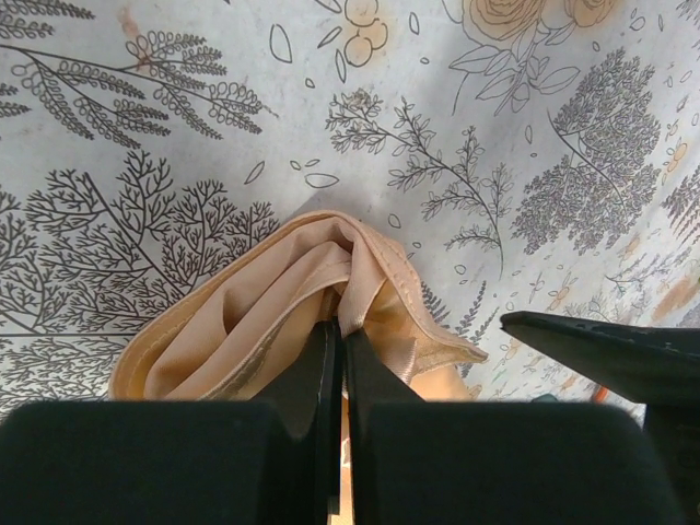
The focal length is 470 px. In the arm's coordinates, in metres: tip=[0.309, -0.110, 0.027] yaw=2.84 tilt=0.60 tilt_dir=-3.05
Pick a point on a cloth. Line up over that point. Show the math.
Cloth: at (553, 137)
Where the gripper would land: (315, 296)
Error right in the picture ≈ 0.107 m
Error up in the picture ≈ 0.034 m
Picture right, in the arm's axes = (cos(yaw), sin(yaw)) = (cos(2.84), sin(2.84)) = (-0.955, 0.297)
Picture up, in the arm's axes = (-sin(yaw), cos(yaw)) = (-0.297, -0.955)
Move = error right · picture right + error up · picture up = 0.107 · (-0.955, 0.297) + 0.034 · (-0.297, -0.955) = (-0.112, -0.001) m
Goal = tip + move = (0.309, -0.110) + (-0.112, -0.001) = (0.197, -0.111) m
Length of the move = √((-0.112)² + (-0.001)²) = 0.112 m
Already lined up (within 0.02 m)? 0.112 ≥ 0.02, so no
